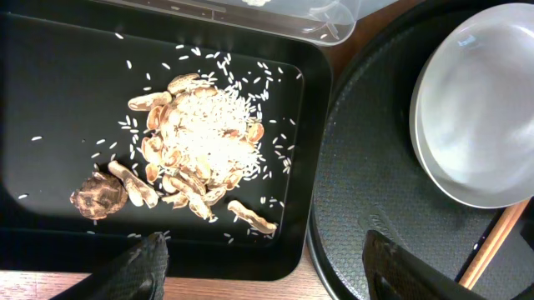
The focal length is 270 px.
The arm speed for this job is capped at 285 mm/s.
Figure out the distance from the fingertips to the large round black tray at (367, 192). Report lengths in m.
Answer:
0.195 m
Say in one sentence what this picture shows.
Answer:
A black rectangular tray holds a pile of small white grains and tan pieces, next to a round black surface with a white dish on it.
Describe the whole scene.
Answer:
A black rectangular tray on the left holds a heap of white rice-like grains mixed with tan pieces, with a rough brown lump off to one side. On the right, a white round dish sits on a round black surface, with a light brown stick partly in view beside it. Part of a clear container shows at the top, and two dark gripper fingers show at the bottom edge.
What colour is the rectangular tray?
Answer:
The rectangular tray is black.
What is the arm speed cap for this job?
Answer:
285 mm/s
